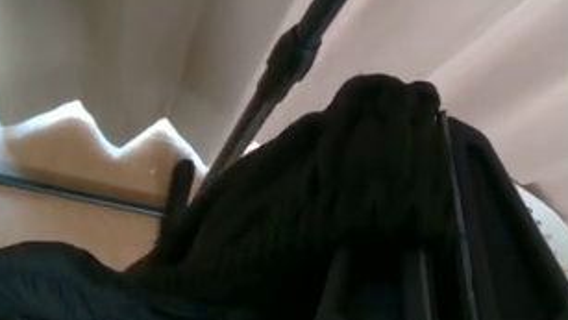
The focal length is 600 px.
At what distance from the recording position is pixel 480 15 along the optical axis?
0.78 metres

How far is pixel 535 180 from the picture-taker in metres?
1.16

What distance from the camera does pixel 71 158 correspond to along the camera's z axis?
1.23 metres

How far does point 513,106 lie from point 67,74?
0.76 m

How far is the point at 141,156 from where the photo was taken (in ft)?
4.20

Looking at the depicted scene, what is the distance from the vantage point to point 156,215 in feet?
4.07

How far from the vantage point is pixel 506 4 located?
0.75 metres

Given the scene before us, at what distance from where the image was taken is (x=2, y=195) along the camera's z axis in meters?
1.16

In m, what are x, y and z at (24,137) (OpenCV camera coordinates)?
(-0.482, -0.042, 1.218)

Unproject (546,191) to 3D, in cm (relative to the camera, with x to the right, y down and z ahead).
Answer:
(55.8, 6.7, 119.5)

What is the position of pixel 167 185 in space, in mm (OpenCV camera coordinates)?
(-231, 53, 1274)

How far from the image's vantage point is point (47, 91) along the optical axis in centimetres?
115.1

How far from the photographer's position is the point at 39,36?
3.222ft
